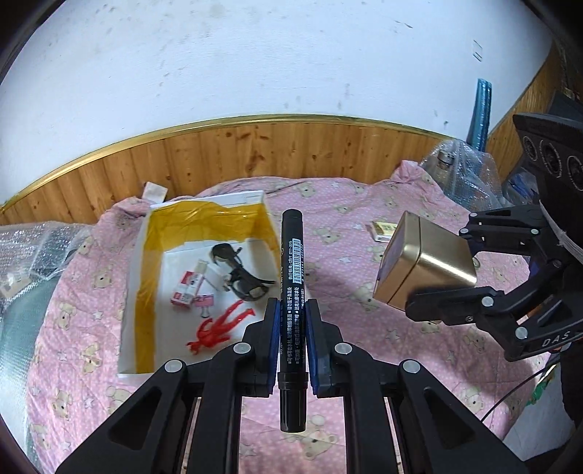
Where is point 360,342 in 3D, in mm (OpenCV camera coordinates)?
(109, 150, 319)

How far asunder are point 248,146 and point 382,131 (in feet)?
1.390

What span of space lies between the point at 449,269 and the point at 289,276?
89 mm

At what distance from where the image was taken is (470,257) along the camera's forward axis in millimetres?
103

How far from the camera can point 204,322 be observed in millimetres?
316

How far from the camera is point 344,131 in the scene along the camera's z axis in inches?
22.65

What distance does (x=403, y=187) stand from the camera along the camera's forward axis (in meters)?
0.710

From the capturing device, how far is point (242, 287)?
14.28 inches

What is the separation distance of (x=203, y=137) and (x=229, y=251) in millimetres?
296

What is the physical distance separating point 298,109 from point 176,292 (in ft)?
1.670

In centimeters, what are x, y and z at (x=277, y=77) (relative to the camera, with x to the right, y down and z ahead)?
(-3.5, -41.1, 42.7)

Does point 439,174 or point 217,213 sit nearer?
point 217,213

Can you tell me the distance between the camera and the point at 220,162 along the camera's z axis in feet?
1.734

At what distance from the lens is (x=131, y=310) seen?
221 millimetres

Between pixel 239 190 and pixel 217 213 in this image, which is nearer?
pixel 217 213

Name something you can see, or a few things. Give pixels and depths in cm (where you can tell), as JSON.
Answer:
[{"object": "pink binder clip", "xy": [204, 303], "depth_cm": 34.6}, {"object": "white barcode label", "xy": [297, 261], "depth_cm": 12.9}, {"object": "small red-and-white packet", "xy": [188, 288], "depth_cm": 35.3}, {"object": "black-framed glasses", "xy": [241, 281]}]

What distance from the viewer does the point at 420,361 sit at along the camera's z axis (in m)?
0.287

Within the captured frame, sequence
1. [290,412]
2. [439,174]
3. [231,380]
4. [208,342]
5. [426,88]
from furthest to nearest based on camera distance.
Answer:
[439,174] → [426,88] → [208,342] → [290,412] → [231,380]
